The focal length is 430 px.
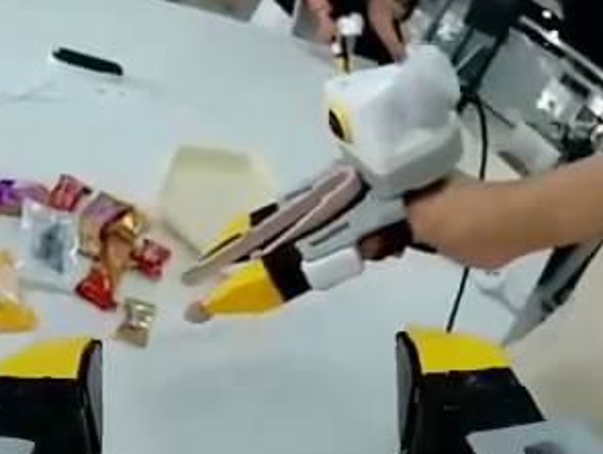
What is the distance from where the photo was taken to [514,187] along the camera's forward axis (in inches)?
10.47

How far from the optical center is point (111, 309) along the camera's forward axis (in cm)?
33.1

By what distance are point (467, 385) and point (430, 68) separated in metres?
0.177

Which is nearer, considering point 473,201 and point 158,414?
point 473,201

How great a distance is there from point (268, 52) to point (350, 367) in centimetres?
98.8

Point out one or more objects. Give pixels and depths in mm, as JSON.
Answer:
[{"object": "pale beige container", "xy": [211, 191], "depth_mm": 519}]

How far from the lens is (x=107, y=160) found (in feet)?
1.513

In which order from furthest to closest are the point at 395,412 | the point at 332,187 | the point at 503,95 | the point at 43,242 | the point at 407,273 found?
the point at 503,95, the point at 407,273, the point at 395,412, the point at 43,242, the point at 332,187

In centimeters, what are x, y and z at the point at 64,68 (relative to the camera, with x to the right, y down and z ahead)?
(-35.5, -22.7, 54.6)

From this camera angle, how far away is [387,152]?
235 mm

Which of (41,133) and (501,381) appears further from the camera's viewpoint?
(41,133)

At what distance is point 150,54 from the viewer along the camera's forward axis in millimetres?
740

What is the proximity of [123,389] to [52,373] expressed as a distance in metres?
0.236

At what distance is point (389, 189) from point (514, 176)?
163.4 centimetres

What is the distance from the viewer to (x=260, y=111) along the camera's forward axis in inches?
31.41

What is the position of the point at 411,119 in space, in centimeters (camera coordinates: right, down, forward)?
(6.2, -5.7, 22.9)

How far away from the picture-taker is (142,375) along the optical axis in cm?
30.6

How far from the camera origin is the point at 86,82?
55.2cm
